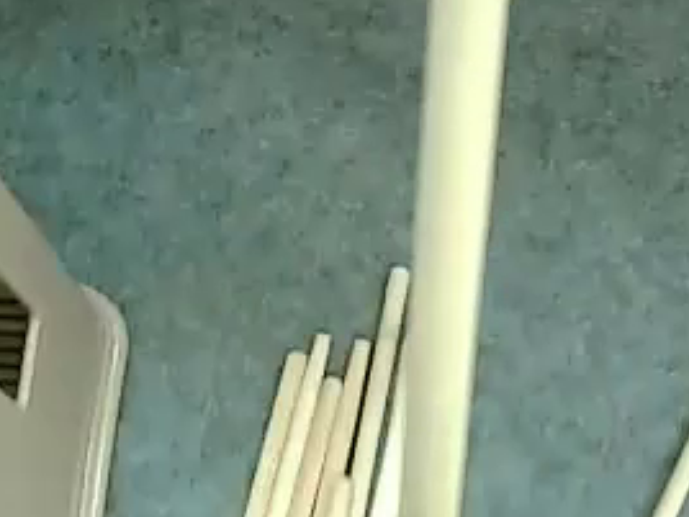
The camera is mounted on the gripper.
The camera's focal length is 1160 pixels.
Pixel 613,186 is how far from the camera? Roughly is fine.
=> 33 centimetres
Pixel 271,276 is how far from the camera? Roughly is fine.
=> 32 centimetres
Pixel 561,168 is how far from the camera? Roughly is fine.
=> 33 centimetres
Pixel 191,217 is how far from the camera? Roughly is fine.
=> 33 centimetres
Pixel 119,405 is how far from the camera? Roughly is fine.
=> 31 centimetres
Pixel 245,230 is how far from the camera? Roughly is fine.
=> 33 centimetres
